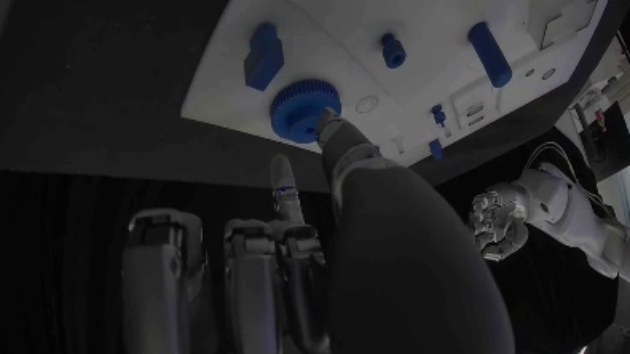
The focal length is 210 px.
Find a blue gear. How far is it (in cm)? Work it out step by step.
Pixel: (294, 112)
Endpoints: (278, 134), (329, 84)
Size in pixels = sqrt((329 - 278)**2 + (134 - 84)**2) = 71 px
Physical size ~ 5.4 cm
Distance = focal length * physical size / size in pixels = 210 * 5.4 / 71 = 16.0 cm
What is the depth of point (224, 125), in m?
0.167
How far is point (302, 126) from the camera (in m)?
0.165
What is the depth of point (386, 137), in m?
0.273
